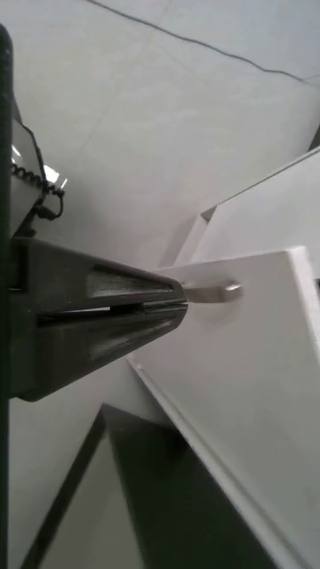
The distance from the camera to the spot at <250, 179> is one thousand one hundred four millimetres.
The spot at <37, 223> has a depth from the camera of eight hundred forty-eight millimetres.
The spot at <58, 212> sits eight hundred sixty-five millimetres from the camera.
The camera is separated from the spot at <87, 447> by eight hundred fifty-seven millimetres.
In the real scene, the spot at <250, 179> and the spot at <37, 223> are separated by seven hundred eighty-one millimetres, point to point.
